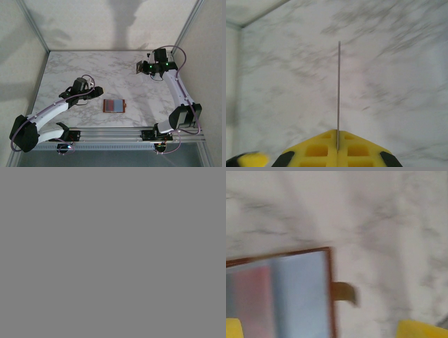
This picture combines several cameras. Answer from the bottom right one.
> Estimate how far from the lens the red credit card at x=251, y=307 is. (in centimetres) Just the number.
22.2
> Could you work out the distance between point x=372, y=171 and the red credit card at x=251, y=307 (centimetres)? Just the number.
25.1
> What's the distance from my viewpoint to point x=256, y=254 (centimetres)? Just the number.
23.8
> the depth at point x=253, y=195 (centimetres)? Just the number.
23.5
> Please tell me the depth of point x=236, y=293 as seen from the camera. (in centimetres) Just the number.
21.2
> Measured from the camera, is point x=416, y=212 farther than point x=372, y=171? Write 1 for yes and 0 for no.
1
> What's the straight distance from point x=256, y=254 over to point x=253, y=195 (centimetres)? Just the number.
5.1
